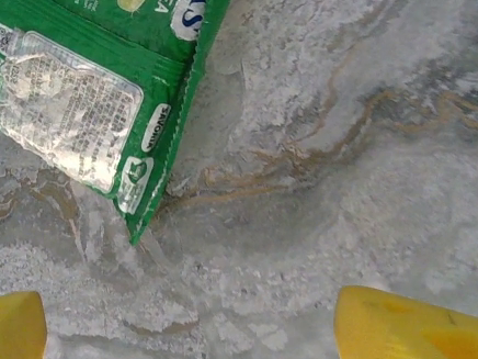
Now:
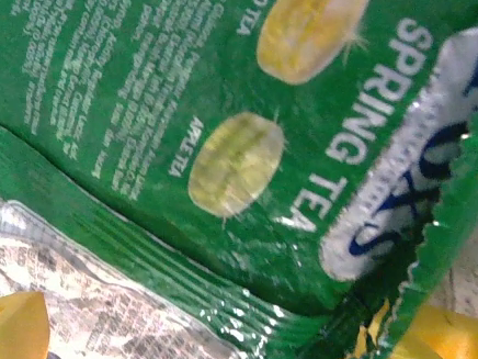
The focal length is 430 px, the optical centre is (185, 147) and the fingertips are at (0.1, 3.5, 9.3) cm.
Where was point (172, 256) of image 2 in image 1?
[111, 37]
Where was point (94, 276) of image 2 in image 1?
[70, 66]
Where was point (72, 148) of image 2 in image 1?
out of view
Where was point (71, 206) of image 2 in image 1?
[62, 24]
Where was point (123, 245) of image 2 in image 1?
[87, 38]
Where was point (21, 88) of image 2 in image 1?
out of view
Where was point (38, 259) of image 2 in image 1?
[39, 65]
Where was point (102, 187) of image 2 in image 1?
[79, 7]
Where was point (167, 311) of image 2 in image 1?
[106, 76]
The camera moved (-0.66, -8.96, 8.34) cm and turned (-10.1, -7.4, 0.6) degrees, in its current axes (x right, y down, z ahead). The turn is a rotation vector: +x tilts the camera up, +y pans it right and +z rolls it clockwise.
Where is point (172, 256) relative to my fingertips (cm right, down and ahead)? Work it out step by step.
Same point in image 1: (111, 37)
Lens distortion: small
With the camera's turn undone = (111, 37) rotated by (10.1, 7.4, -0.6) degrees = (163, -46)
Parallax in y = -46 − 256 = -302 px
Pixels from centre = -46 − 147 = -193 px
Depth = (focal length × move down − pixels from centre × move ahead) / parallax = (430 × (-8.96) − (-193) × 8.34) / (-302) = (-3852.8 − (-1609.62)) / (-302) = -2243.18 / (-302) = 7.4 cm
Right of the camera = (x − centre x) × depth / focal length = (172 − 185) × 7.4 / 430 = -0.2 cm
Down from the camera = (y − centre y) × depth / focal length = (256 − 147) × 7.4 / 430 = 1.9 cm
Offset = (right, down, depth) − fingertips = (-0.2, 1.9, 7.4) − (0.1, 3.5, 9.3) = (-0.3, -1.6, -1.9) cm
Between the fingers? no
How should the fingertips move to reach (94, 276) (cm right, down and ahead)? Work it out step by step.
Same point in image 1: (70, 66)
Lens distortion: small
With the camera's turn undone = (70, 66) rotated by (10.1, 7.4, -0.6) degrees = (123, -12)
Parallax in y = -12 − 276 = -288 px
Pixels from centre = -12 − 147 = -159 px
Depth = (focal length × move down − pixels from centre × move ahead) / parallax = (430 × (-8.96) − (-159) × 8.34) / (-288) = (-3852.8 − (-1326.06)) / (-288) = -2526.74 / (-288) = 8.8 cm
Right of the camera = (x − centre x) × depth / focal length = (94 − 185) × 8.8 / 430 = -1.9 cm
Down from the camera = (y − centre y) × depth / focal length = (276 − 147) × 8.8 / 430 = 2.6 cm
Offset = (right, down, depth) − fingertips = (-1.9, 2.6, 8.8) − (0.1, 3.5, 9.3) = (-2.0, -0.9, -0.5) cm
Between the fingers? maybe
